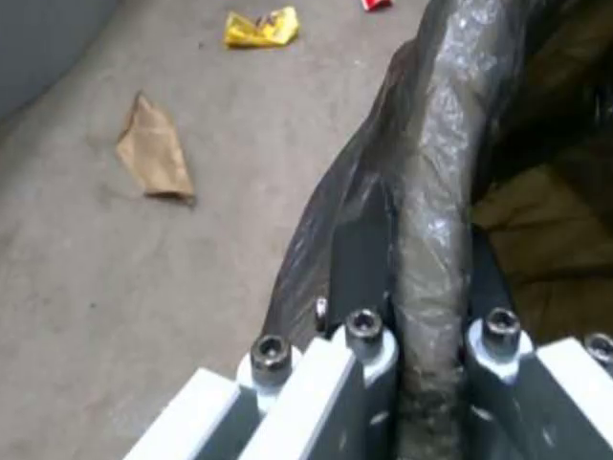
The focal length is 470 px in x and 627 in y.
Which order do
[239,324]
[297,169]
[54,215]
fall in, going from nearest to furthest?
1. [239,324]
2. [54,215]
3. [297,169]

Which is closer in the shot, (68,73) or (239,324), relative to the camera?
(239,324)

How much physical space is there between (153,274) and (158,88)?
0.399 meters

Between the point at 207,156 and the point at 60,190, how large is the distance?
23.3cm

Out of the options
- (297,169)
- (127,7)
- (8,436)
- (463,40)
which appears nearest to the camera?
(463,40)

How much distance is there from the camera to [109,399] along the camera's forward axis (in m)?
0.566

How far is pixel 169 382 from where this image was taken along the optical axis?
0.588 metres

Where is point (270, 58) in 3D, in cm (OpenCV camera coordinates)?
(-8.1, -29.9, 108.8)

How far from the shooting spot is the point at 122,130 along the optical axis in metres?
0.882

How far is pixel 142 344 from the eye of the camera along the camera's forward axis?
24.29 inches

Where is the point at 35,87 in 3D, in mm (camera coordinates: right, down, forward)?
(-499, -200, 913)

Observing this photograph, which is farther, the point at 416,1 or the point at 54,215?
the point at 416,1

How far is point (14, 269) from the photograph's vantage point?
67.8 centimetres

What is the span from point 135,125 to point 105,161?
0.068 meters

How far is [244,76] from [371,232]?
0.950 meters

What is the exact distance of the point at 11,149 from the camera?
2.721 ft

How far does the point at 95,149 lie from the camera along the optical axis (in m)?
0.848

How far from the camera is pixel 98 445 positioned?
0.530m

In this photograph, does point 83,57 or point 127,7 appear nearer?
point 83,57

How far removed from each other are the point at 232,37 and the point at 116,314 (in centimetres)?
61.1

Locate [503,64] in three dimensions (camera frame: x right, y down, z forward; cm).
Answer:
(5.0, -3.2, 11.2)

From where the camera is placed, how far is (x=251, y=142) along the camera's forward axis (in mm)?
891

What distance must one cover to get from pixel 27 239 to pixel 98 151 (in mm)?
180
